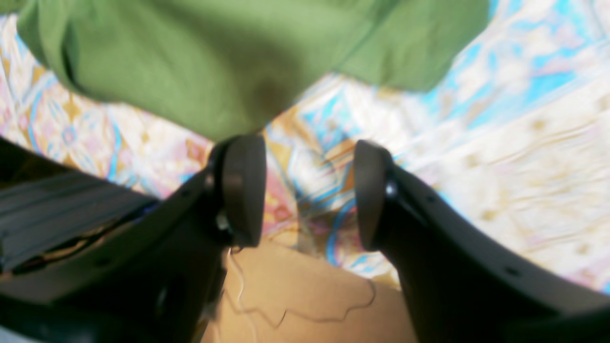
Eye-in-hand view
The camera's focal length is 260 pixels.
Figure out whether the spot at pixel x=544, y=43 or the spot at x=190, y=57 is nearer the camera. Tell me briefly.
The spot at pixel x=544, y=43, I think.
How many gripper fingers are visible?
Two.
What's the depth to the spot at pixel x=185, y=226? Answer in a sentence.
It's about 7 centimeters away.
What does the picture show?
A black two-fingered gripper is over a crumpled multicoloured patterned fabric with green fabric lying on it, above a tan surface.
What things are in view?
Green fabric, a multicoloured patterned fabric, a dark rounded object at the left, a tan surface and a black gripper.
